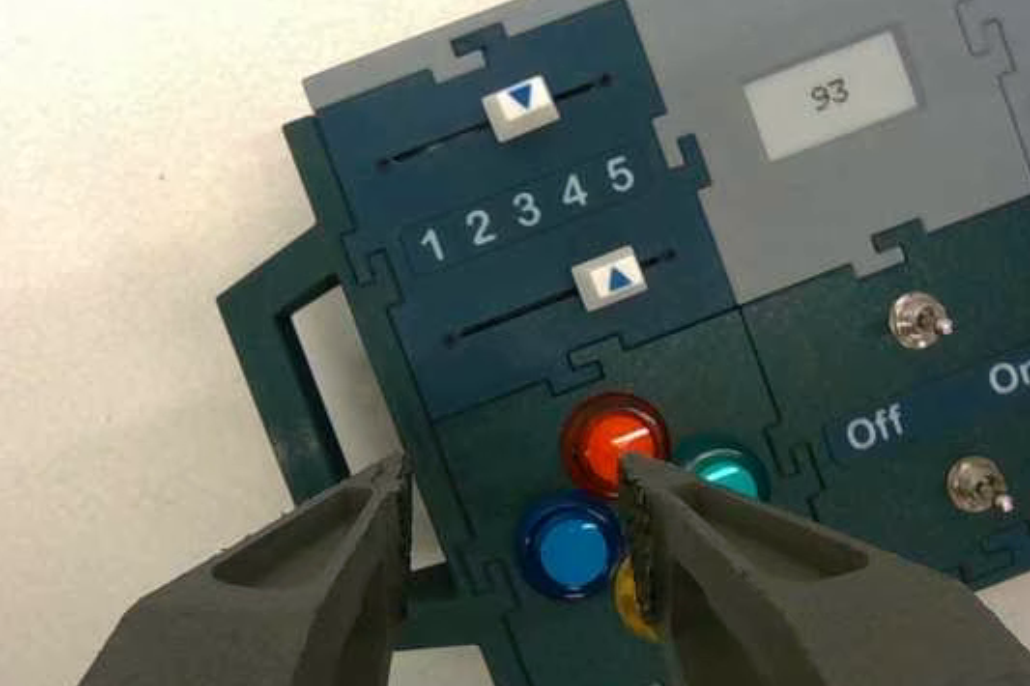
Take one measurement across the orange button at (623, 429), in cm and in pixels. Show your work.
Physical size ≈ 3.1 cm
Edge pixels: (570, 473), (653, 406)
Size in pixels = sqrt((653 - 570)^2 + (473 - 406)^2) = 107 px
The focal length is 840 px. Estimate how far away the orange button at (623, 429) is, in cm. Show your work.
Depth = focal length * physical size / size in pixels = 840 * 3.1 / 107 = 24.3 cm
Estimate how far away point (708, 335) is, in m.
0.248
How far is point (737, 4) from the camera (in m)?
0.246
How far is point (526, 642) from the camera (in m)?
0.250
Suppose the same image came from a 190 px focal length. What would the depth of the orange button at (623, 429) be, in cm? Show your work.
Depth = focal length * physical size / size in pixels = 190 * 3.1 / 107 = 5.5 cm
